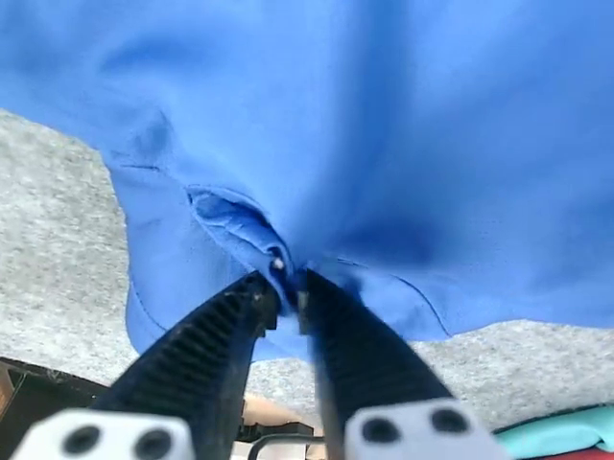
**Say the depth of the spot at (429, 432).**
7 cm

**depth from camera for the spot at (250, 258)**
13 cm

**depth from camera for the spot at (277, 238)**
13 cm

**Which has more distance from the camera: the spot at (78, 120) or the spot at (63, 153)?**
the spot at (63, 153)

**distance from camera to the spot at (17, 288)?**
19 cm

